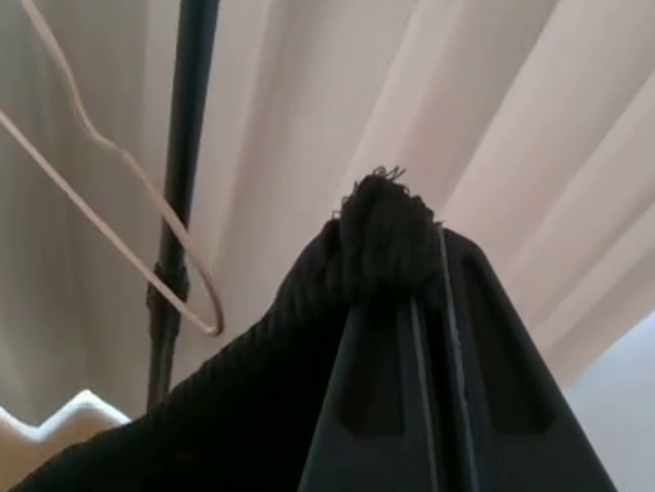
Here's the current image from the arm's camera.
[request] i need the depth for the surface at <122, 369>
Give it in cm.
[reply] 105.4 cm.
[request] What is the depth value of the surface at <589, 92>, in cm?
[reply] 64.8 cm.
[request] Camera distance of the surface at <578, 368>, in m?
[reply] 1.309 m.
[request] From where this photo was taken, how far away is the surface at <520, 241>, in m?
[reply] 0.870 m.
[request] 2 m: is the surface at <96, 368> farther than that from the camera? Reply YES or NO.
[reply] NO.
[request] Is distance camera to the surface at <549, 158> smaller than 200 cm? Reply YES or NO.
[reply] YES.
